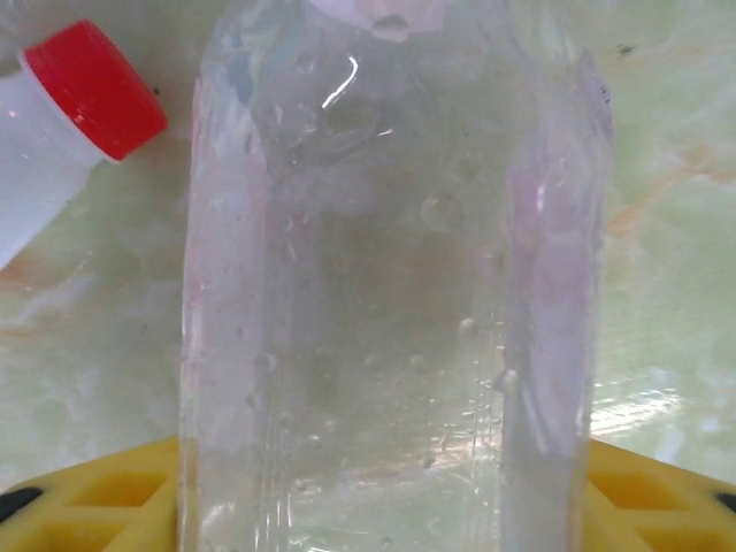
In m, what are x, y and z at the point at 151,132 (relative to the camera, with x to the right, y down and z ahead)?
(-0.057, -0.038, 0.118)

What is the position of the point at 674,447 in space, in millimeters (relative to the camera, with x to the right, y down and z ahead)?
(100, 56, 145)

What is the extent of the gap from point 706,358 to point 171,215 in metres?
0.17

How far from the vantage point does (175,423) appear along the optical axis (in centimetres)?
14.2

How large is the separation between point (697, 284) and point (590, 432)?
0.188 feet

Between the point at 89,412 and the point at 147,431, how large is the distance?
0.76 inches

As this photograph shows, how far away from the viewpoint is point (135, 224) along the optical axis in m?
0.14

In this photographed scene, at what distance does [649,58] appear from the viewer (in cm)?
13.2

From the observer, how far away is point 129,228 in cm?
13.5

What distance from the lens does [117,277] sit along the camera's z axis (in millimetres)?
136

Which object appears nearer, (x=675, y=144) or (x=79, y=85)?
(x=79, y=85)

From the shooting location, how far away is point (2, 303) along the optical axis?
136mm

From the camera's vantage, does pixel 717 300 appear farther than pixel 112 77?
Yes

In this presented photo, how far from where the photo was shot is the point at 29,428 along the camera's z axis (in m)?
0.14

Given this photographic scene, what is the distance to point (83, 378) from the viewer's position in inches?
5.49

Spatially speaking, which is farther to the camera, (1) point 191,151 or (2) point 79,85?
(1) point 191,151

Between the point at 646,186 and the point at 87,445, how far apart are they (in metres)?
0.19
